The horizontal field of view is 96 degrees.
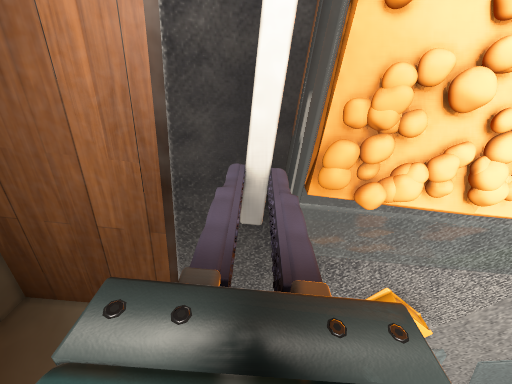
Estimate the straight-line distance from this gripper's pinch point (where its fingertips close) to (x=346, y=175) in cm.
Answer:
10.9

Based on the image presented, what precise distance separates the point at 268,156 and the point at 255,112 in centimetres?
3.0

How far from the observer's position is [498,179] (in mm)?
225

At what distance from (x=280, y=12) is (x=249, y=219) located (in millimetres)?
131

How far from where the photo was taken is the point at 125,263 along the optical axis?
1384 mm

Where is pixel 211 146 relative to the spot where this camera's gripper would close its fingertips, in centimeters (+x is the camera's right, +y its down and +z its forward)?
(-5.2, -4.1, 9.8)

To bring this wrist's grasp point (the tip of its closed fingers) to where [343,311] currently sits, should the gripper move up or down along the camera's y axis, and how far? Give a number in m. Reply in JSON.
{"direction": "down", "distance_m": 0.042}

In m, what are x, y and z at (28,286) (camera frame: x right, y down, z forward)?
(-1.485, 0.617, 1.503)

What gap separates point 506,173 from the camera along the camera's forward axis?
22.4cm

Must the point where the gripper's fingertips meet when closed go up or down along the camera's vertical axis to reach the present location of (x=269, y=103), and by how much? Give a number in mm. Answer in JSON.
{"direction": "up", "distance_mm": 42}

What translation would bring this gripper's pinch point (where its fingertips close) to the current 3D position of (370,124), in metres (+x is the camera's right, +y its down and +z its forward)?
(0.104, -0.050, 0.043)

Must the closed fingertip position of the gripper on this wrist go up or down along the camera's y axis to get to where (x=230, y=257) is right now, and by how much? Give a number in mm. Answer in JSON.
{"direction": "down", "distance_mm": 35}

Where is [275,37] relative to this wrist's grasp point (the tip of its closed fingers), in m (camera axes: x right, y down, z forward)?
(0.010, -0.071, -0.045)

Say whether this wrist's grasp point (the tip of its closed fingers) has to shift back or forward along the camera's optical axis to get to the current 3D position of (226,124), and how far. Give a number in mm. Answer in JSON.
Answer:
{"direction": "forward", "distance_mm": 86}

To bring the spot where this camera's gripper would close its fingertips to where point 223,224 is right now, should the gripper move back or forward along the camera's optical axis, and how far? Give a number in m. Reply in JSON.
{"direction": "back", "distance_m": 0.068}

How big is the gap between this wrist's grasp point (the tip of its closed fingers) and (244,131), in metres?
0.106

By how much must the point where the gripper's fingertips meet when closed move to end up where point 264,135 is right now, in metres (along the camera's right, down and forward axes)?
(0.005, -0.025, -0.020)

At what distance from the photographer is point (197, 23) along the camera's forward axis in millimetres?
210

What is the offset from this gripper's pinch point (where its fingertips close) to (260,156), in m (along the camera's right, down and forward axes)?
(0.002, -0.013, -0.013)
